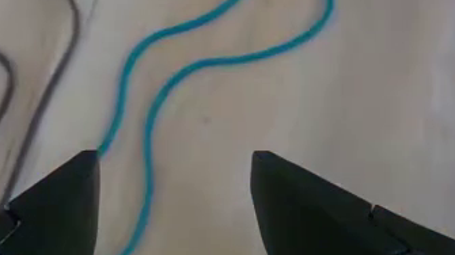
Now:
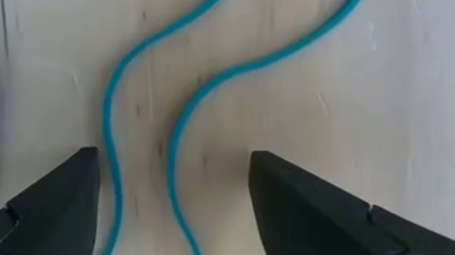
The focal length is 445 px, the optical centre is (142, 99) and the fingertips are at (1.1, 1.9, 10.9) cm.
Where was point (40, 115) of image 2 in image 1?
[92, 61]
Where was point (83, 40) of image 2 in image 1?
[132, 23]
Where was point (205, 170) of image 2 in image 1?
[179, 115]
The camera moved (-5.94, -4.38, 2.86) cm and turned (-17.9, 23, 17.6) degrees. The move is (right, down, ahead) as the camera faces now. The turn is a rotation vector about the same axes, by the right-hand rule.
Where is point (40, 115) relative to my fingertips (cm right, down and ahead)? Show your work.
Same point in image 1: (92, 61)
Lens distortion: small
With the camera's turn undone = (92, 61) rotated by (17.9, -23, -17.6) degrees = (-157, -51)
Shift in x = -157 - 40 = -197 px
Pixels from centre = -157 - 142 = -299 px
Depth = (focal length · move right - pixels from centre · move ahead) / shift = (445 · (-5.94) - (-299) · 2.86) / (-197) = (-2643.3 - (-855.14)) / (-197) = -1788.16 / (-197) = 9.1 cm
Right of the camera = (x - centre x) · depth / focal length = (40 - 142) · 9.1 / 445 = -2.1 cm
Down from the camera = (y - centre y) · depth / focal length = (115 - 99) · 9.1 / 445 = 0.3 cm
Offset = (right, down, depth) - fingertips = (-2.1, 0.3, 9.1) - (1.1, 1.9, 10.9) = (-3.2, -1.6, -1.8) cm
Between the fingers? no
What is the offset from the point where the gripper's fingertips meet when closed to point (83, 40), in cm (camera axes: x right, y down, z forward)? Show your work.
Same point in image 1: (132, 23)
Lens distortion: small
With the camera's turn undone = (132, 23) rotated by (17.9, -23, -17.6) degrees = (-125, -112)
Shift in x = -125 - 83 = -208 px
Pixels from centre = -125 - 142 = -267 px
Depth = (focal length · move right - pixels from centre · move ahead) / shift = (445 · (-5.94) - (-267) · 2.86) / (-208) = (-2643.3 - (-763.62)) / (-208) = -1879.68 / (-208) = 9.0 cm
Right of the camera = (x - centre x) · depth / focal length = (83 - 142) · 9.0 / 445 = -1.2 cm
Down from the camera = (y - centre y) · depth / focal length = (40 - 99) · 9.0 / 445 = -1.2 cm
Offset = (right, down, depth) - fingertips = (-1.2, -1.2, 9.0) - (1.1, 1.9, 10.9) = (-2.3, -3.1, -1.9) cm
Between the fingers? no
